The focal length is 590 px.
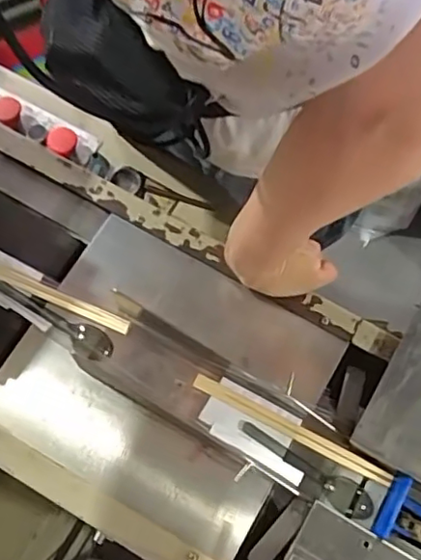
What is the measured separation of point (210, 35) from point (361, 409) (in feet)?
1.163

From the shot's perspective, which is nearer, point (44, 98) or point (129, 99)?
point (129, 99)

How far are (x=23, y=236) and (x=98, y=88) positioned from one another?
16.1 centimetres

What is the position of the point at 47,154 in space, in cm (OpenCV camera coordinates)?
(-17.2, -13.0, 63.3)

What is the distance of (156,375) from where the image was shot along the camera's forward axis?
21.10 inches

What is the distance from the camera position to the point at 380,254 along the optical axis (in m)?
1.510

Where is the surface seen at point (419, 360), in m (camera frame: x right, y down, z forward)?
(0.189, 0.074, 0.533)

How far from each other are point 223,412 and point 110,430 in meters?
0.104

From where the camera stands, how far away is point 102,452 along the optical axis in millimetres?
510

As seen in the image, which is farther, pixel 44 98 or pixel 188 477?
pixel 44 98

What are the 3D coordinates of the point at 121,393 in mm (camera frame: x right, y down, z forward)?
(-83, 106, 532)

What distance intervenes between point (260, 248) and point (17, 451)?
0.916ft

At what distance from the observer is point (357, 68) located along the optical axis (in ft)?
1.076

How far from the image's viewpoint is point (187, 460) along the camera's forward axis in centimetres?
50.9

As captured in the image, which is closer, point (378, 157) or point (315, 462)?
point (378, 157)

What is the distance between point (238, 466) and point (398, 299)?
1.094 metres

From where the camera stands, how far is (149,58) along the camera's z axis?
53.5 centimetres

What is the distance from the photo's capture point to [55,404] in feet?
1.723

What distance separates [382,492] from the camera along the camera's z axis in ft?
1.632

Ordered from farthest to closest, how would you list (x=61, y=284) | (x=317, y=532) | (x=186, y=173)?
(x=186, y=173)
(x=61, y=284)
(x=317, y=532)

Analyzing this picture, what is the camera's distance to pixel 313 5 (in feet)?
0.882

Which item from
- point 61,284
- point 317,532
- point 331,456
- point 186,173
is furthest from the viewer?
point 186,173

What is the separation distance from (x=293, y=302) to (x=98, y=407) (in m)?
0.211
